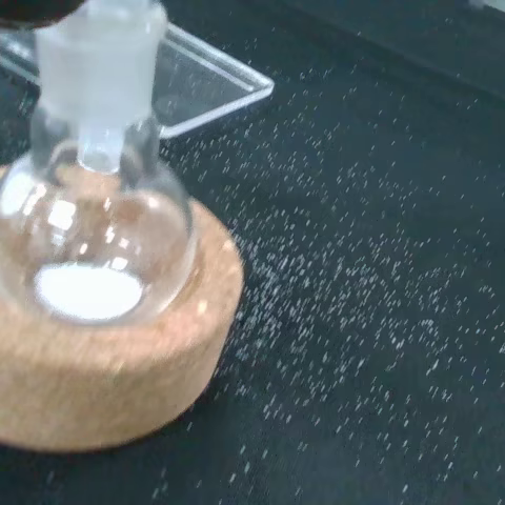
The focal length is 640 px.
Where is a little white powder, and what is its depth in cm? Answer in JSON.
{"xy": [88, 291], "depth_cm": 15.0}
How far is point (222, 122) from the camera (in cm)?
29.8
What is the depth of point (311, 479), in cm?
17.0
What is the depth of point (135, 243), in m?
0.156
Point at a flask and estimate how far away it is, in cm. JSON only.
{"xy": [97, 236], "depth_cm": 15.1}
